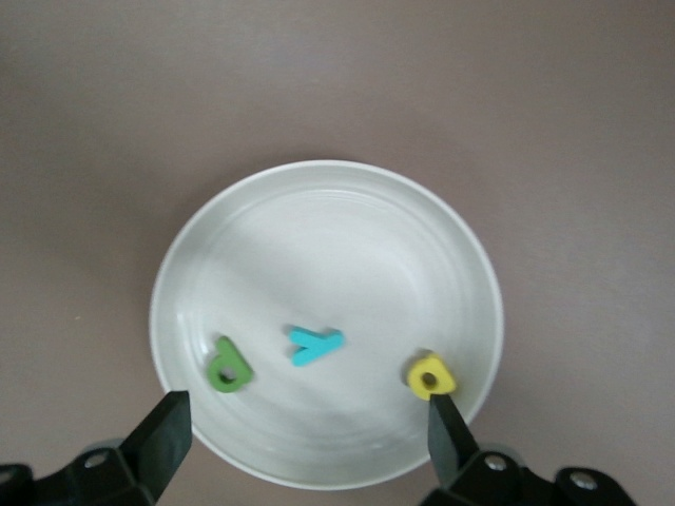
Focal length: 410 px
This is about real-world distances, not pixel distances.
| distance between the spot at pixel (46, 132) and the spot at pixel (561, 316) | 32.9 cm |
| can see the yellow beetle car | no |
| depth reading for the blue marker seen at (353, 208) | not in view |
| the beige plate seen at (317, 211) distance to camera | 23.4 cm |
